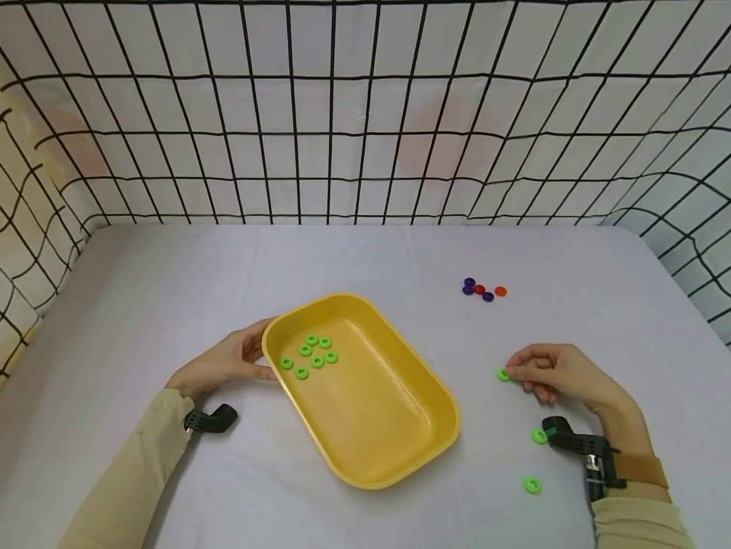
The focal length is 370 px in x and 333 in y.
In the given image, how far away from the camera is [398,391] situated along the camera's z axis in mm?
482

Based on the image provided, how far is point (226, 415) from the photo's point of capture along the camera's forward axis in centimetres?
42.0

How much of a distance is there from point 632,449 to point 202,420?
456mm

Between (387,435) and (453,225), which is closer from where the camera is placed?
(387,435)

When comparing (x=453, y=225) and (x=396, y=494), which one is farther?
(x=453, y=225)

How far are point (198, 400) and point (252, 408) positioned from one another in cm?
7.0

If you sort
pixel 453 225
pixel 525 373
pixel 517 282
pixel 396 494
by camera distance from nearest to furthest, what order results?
pixel 396 494 → pixel 525 373 → pixel 517 282 → pixel 453 225

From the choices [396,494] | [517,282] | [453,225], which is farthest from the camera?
[453,225]

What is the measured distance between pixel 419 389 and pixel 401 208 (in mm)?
348

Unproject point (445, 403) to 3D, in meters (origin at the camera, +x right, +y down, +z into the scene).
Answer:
(0.097, 0.178, 0.476)

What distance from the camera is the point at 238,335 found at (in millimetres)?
461

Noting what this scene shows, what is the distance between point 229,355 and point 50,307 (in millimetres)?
327

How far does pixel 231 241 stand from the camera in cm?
64.3

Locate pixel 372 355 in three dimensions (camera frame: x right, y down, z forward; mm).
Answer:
(8, 124, 511)

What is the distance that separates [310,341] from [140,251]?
0.36 metres

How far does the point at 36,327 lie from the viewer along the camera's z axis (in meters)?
0.47

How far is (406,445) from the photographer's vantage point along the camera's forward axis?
1.445ft

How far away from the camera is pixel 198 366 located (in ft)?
1.39

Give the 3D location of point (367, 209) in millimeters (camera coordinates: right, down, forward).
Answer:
(2, -129, 668)

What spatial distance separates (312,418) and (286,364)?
8.4 cm

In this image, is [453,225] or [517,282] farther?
[453,225]

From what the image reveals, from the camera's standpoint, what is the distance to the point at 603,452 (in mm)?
434

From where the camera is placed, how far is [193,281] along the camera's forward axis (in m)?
0.58
